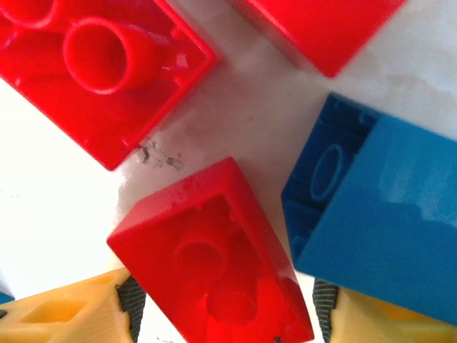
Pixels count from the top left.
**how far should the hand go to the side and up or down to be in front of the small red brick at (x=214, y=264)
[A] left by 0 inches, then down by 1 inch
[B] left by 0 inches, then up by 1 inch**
B

